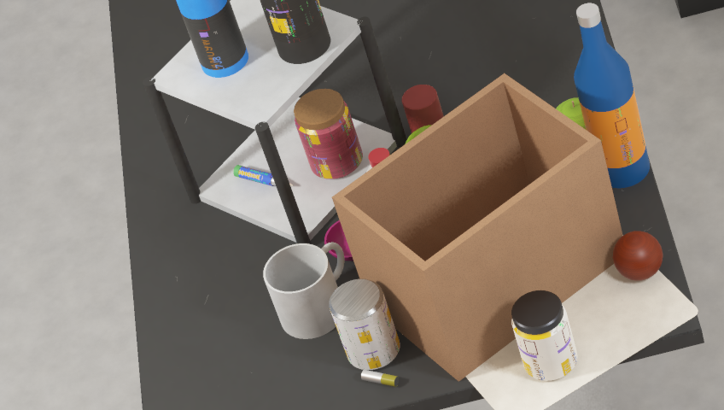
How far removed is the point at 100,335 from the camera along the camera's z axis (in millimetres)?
4667

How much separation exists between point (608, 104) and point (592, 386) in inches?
41.25

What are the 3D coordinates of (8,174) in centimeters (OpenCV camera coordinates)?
(-71.7, -6.1, 504.3)

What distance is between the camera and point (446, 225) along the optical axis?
342.6 centimetres

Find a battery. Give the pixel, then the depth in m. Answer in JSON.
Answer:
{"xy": [380, 377], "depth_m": 3.317}

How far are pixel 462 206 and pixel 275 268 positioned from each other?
0.889 ft

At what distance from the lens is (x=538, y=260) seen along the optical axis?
3.275 meters

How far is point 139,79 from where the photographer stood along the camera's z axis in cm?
387.9

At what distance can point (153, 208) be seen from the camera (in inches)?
144.36

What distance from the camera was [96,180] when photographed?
4.969 meters

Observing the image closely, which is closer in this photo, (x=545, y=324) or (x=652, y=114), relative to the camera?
(x=545, y=324)

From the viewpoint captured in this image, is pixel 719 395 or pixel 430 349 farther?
pixel 719 395

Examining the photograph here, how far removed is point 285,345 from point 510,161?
0.400m

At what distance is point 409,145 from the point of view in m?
3.310

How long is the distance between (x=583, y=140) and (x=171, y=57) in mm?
887

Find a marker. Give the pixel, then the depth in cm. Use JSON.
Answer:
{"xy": [254, 175], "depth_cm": 362.4}

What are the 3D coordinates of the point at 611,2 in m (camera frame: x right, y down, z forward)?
(0.500, -0.406, 4.981)

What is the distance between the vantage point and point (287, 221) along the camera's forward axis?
356.5 centimetres

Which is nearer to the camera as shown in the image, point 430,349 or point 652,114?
point 430,349
